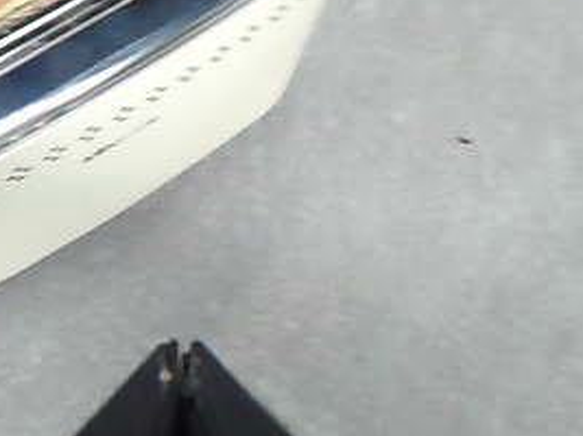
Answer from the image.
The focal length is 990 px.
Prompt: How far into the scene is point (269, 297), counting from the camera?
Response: 47.1 cm

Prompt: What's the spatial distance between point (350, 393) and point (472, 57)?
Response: 18.7 cm

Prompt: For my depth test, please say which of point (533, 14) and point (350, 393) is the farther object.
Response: point (533, 14)

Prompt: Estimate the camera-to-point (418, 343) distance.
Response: 47.9 cm

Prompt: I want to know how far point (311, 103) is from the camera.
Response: 50.2 cm

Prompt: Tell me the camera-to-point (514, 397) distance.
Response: 48.1 cm

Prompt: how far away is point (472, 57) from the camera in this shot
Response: 52.5 cm

